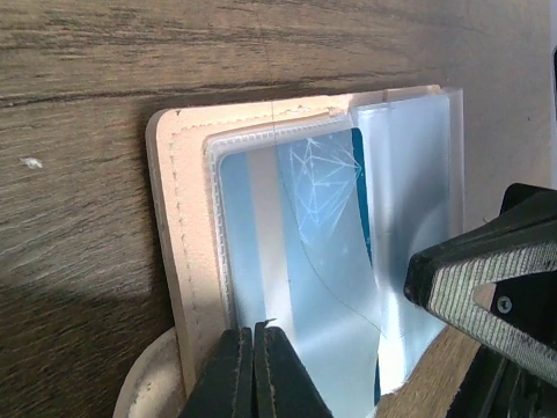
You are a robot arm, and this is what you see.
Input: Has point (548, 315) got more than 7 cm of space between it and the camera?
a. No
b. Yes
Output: b.
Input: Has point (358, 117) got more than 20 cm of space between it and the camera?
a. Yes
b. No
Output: b.
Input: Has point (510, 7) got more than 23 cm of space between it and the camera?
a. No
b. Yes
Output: b.
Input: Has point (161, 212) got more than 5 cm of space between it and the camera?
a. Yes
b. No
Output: a.
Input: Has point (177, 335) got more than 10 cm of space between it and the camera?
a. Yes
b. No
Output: b.
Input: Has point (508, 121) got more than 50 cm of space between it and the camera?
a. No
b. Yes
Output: a.
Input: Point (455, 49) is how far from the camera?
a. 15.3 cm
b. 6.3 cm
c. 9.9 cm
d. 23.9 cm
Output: d.
